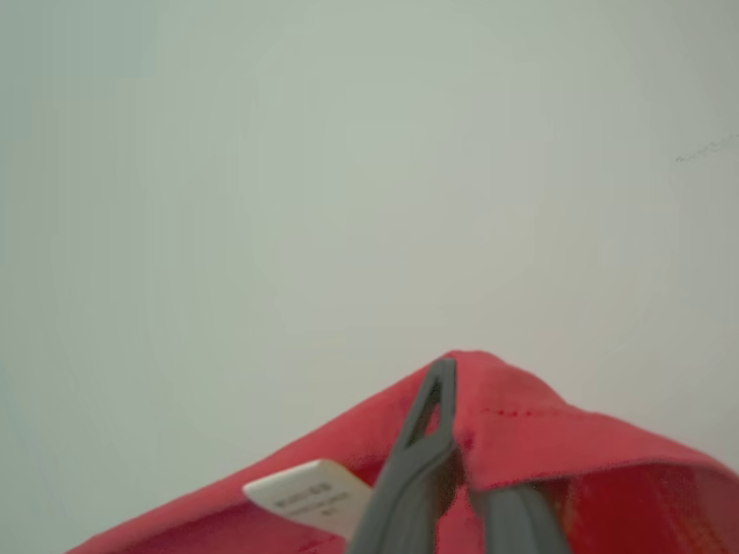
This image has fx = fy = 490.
[INFO] point (x=404, y=85) depth from viewpoint: 40.7 centimeters.
[INFO] camera range to point (x=24, y=293): 62.9 centimeters.
[INFO] closer: point (x=336, y=19) or point (x=70, y=145): Point (x=336, y=19).
[INFO] further back: point (x=570, y=133) or point (x=167, y=350): Point (x=167, y=350).
[INFO] point (x=713, y=77) camera depth: 23.6 centimeters.
[INFO] est. distance point (x=570, y=133) to point (x=713, y=77): 8.2 centimeters.
[INFO] range point (x=24, y=293) to point (x=336, y=19): 47.9 centimeters.
